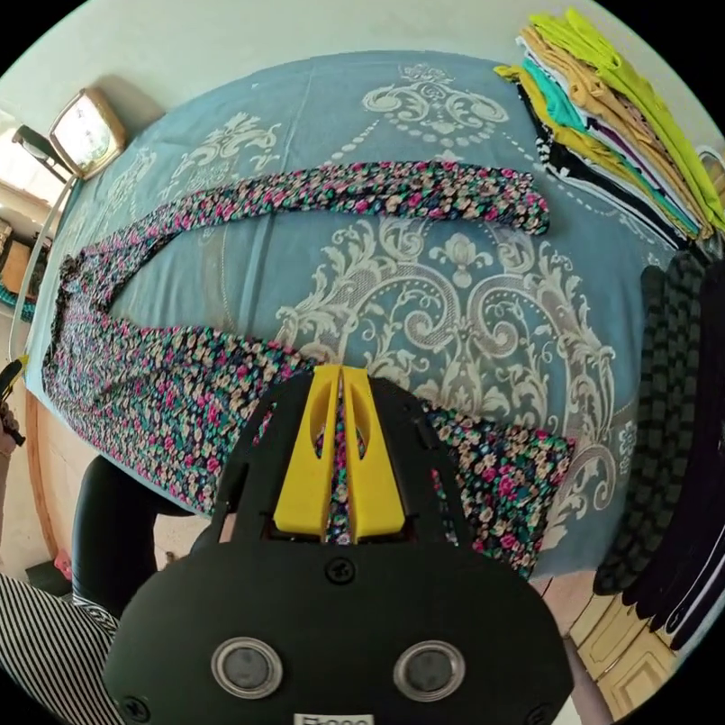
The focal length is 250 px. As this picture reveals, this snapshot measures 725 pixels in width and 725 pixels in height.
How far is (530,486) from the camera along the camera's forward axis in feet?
0.678

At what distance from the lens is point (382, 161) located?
295 millimetres

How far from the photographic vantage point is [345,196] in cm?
27.1

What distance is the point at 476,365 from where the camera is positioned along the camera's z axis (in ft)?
0.801

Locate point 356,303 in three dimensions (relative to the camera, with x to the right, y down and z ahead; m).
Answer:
(-0.006, -0.064, 0.273)

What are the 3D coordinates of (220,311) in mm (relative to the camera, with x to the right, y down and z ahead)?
(-187, -71, 300)

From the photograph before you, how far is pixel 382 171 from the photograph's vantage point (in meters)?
0.289

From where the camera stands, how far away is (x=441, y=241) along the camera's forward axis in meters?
0.269

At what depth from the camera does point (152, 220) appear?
0.354m

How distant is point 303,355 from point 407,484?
0.209m

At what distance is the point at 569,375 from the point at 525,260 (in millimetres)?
137

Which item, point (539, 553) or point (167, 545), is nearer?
point (539, 553)

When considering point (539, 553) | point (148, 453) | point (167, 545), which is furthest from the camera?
point (167, 545)

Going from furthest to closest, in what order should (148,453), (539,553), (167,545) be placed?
1. (167,545)
2. (148,453)
3. (539,553)

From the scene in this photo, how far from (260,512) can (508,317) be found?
280 millimetres

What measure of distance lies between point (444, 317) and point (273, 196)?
10.68 inches

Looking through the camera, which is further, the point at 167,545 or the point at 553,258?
the point at 167,545

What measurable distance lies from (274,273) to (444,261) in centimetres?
20.3

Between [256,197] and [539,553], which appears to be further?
[256,197]

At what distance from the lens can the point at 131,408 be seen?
0.294 meters

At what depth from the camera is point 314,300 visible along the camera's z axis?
0.280m

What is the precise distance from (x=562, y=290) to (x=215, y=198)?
1.608 ft

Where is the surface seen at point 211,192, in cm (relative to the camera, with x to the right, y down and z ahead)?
(-23.7, -28.1, 31.2)
